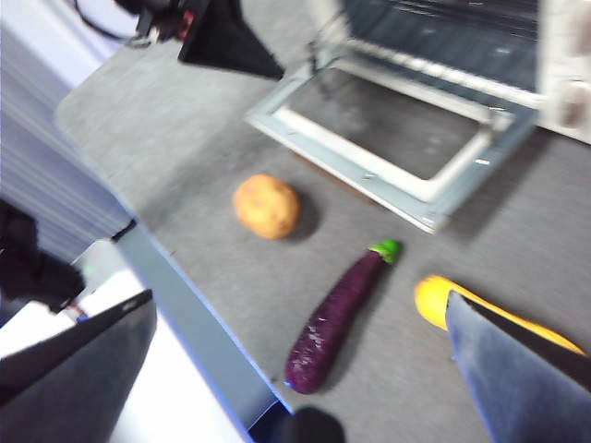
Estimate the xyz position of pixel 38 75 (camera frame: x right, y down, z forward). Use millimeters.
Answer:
(-849, -466, 1340)

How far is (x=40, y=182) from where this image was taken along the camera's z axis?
5.004ft

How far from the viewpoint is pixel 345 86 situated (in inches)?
22.19

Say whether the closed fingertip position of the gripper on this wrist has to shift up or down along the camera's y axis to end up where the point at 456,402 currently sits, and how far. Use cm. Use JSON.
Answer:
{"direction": "down", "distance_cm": 11.8}

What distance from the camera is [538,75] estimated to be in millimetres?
374

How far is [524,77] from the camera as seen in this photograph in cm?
39.2

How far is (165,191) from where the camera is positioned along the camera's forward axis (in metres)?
0.59

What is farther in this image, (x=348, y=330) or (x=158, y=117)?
(x=158, y=117)

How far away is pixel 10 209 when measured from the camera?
0.46 meters

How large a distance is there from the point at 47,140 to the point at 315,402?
1485 mm

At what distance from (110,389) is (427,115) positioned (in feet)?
1.50

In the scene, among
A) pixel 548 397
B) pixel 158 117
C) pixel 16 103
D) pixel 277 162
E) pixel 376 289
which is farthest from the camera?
pixel 16 103

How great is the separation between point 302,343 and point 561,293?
218 millimetres

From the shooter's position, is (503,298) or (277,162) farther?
(277,162)

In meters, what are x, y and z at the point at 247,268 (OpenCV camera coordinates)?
(-0.064, 0.055, 0.472)

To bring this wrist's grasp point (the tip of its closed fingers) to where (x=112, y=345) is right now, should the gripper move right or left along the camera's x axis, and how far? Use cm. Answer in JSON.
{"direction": "left", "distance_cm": 4.7}

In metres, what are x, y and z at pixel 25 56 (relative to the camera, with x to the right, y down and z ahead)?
(-0.862, -0.508, 1.292)

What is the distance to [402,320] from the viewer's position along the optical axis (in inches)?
14.87

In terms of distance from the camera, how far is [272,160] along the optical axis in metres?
0.55

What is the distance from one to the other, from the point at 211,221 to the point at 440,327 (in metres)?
0.30

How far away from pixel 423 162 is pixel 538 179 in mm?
112

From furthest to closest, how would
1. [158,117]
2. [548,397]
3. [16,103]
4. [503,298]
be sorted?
[16,103], [158,117], [503,298], [548,397]

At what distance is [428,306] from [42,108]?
1503 millimetres

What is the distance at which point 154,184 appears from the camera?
610 millimetres

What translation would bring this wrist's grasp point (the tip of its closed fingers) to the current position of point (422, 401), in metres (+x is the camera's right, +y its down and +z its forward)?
(0.097, 0.122, 0.205)

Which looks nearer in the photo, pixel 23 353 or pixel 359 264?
pixel 23 353

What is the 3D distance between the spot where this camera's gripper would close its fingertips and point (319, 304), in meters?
0.29
